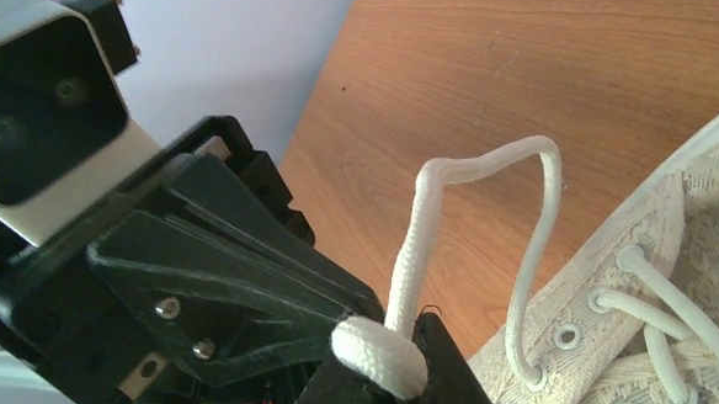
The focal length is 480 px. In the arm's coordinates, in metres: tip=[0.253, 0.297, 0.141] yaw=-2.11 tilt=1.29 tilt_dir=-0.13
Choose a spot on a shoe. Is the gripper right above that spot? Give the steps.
Shoe: at (582, 371)
Going straight down, the gripper lands at: (627, 391)
Gap right in the image: about -0.008 m
Gap up in the image: about 0.006 m
Image right, in the arm's axes = (cos(yaw), sin(yaw)) = (cos(-2.11), sin(-2.11)) = (-0.513, -0.858)
Image up, in the arm's axes = (-sin(yaw), cos(yaw)) = (0.858, -0.513)
Move = gap right * image right + gap up * image up = -0.008 * (-0.513, -0.858) + 0.006 * (0.858, -0.513) = (0.009, 0.004) m
New position = tip + move = (0.253, 0.297) + (0.009, 0.004) = (0.262, 0.301) m
Distance to move = sqrt(0.009^2 + 0.004^2) = 0.010 m
Lined up (within 0.02 m)? 0.010 < 0.02, so yes
